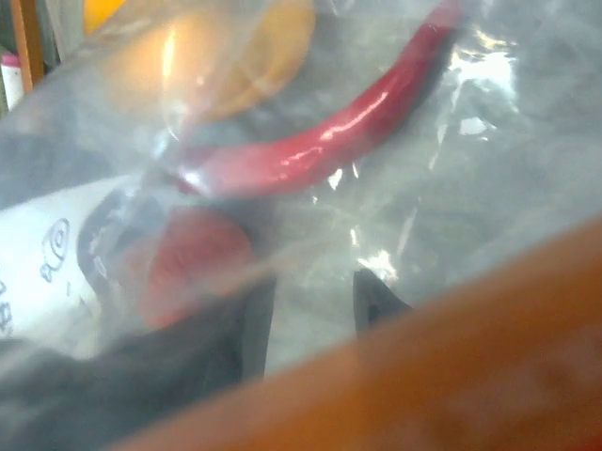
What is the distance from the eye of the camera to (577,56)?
10.9 cm

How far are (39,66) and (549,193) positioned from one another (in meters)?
0.32

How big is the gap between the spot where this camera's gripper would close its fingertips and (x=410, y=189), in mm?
50

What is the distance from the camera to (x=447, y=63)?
0.13 metres

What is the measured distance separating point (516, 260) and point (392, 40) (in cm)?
8.9

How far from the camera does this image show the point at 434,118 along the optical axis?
14.2 centimetres

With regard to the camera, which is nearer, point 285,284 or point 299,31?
point 299,31

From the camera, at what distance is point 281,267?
0.20m

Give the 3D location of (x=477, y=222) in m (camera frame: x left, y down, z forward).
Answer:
(-0.063, -0.001, 0.142)

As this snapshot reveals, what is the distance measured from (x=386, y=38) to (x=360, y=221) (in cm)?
7.2

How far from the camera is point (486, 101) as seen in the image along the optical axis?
0.13 meters

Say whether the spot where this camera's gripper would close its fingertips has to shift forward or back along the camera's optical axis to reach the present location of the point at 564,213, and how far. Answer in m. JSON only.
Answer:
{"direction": "back", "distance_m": 0.027}

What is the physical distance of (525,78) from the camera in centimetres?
12.0

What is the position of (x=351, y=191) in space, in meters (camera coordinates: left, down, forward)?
(-0.021, -0.014, 0.171)

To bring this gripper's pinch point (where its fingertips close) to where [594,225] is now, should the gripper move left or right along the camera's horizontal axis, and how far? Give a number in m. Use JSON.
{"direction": "right", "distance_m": 0.085}

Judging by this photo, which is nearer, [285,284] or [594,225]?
[594,225]

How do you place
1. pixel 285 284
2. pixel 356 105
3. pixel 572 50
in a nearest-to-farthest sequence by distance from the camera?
pixel 572 50
pixel 356 105
pixel 285 284

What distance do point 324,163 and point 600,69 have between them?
9.7 centimetres

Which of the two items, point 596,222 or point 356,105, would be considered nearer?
point 596,222

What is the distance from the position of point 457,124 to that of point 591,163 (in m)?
0.04

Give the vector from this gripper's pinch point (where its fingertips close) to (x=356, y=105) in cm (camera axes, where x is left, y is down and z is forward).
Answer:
(-1.7, -6.4, 0.6)

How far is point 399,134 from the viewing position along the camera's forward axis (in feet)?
0.50

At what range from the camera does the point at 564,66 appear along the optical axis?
0.11 metres

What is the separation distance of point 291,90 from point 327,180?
40 mm

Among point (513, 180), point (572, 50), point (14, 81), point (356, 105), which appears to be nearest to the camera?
point (572, 50)

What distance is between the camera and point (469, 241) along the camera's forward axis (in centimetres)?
14.6

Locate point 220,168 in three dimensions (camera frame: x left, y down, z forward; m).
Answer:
(0.035, -0.025, 0.181)
